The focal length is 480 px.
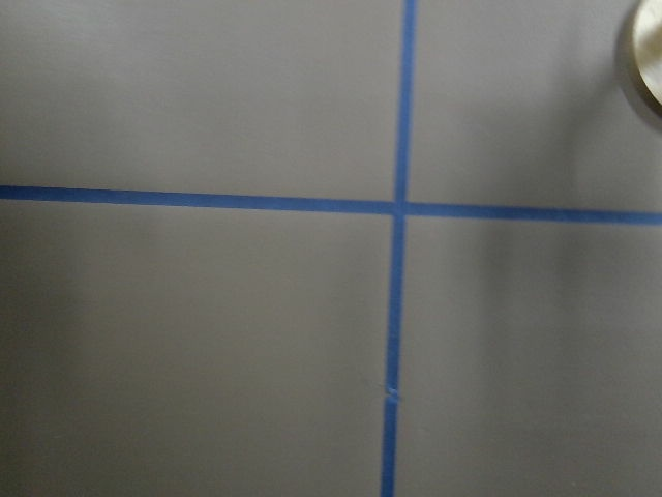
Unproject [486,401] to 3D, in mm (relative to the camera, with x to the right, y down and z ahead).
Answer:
(112, 108, 347)

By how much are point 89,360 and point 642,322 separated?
15.82 inches

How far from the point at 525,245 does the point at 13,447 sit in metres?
0.396

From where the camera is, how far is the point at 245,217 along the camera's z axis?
351 mm

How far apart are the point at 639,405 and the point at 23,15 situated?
53.6 cm

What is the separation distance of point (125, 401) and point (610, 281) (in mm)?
362

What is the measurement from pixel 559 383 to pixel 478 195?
0.148 m

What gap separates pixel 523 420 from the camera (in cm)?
34.6

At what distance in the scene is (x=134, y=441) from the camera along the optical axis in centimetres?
34.3

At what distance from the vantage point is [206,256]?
0.349m

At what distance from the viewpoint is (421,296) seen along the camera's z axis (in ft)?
1.146

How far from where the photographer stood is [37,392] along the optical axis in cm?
34.4

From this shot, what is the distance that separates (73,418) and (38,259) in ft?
0.385

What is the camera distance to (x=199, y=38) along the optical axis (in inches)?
13.98

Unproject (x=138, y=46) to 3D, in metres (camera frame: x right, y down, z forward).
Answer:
(-0.143, -0.151, 0.355)

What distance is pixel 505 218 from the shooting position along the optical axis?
35.2cm

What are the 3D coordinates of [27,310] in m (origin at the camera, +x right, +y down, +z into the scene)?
(-0.219, 0.042, 0.346)

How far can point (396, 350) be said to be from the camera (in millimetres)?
348
